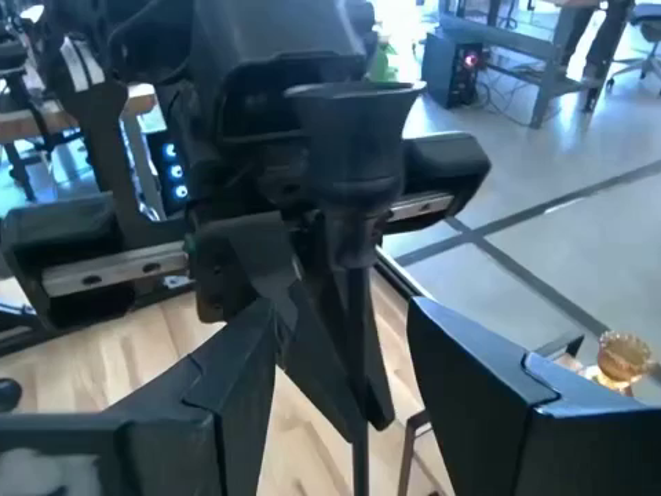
Prompt: depth from camera for the surface at (x=478, y=276)
Tell me briefly.
Response: The surface at (x=478, y=276) sits 2.032 m from the camera.

Prompt: I'm trying to figure out if the surface at (x=389, y=324) or the surface at (x=603, y=171) is closer to the camera. Which? Use a full sentence.
Response: Of the surface at (x=389, y=324) and the surface at (x=603, y=171), the lower depth value goes to the surface at (x=389, y=324).

Prompt: What depth would a depth sensor at the camera report for the surface at (x=281, y=73)? Use a full sentence.
Response: The distance between the lens and the surface at (x=281, y=73) is 0.143 m.

Prompt: Camera-to-surface at (x=507, y=470) range? Use a full sentence.
Response: The image puts the surface at (x=507, y=470) at a depth of 0.067 m.

Prompt: Judge whether the surface at (x=225, y=168) lies more than 0.08 m away from the camera.
Response: Yep

Prompt: Tell me the distance from the viewpoint to the surface at (x=482, y=138). Use a full sentence.
Response: From the viewpoint of this photo, the surface at (x=482, y=138) is 3.148 m away.

